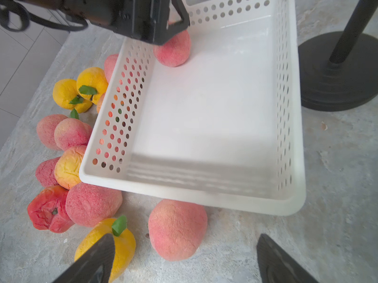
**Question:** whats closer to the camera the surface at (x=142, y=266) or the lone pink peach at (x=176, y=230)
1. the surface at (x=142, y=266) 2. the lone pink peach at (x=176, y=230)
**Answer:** 2

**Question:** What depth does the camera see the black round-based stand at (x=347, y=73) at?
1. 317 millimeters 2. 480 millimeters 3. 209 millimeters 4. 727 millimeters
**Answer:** 3

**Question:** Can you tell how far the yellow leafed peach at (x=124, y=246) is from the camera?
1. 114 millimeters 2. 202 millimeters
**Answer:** 2

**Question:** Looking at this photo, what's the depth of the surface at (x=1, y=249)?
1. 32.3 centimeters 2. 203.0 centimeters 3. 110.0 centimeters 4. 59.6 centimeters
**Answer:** 1

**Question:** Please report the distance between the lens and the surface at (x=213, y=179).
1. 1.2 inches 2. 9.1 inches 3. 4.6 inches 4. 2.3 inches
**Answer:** 2

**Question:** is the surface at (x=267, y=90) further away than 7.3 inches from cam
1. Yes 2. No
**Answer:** 1

